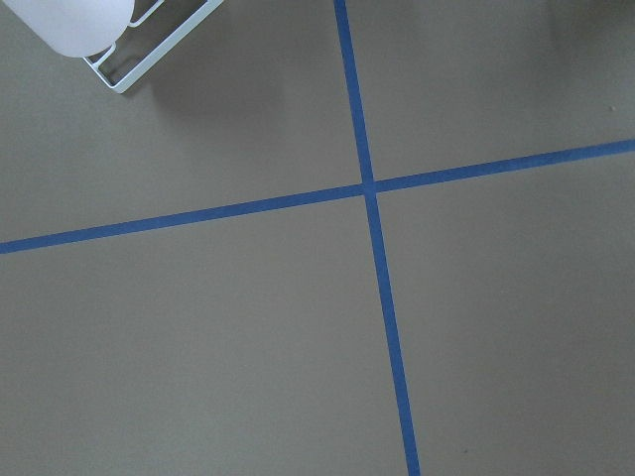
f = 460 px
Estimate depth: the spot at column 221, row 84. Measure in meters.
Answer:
0.40 meters
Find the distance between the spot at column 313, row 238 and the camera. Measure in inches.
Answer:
16 inches
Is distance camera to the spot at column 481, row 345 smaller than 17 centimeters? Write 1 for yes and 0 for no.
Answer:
0
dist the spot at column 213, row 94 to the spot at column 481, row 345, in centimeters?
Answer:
31 centimeters
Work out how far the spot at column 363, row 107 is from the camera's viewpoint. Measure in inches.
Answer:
15 inches
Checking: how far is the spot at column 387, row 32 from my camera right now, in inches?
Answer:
15 inches
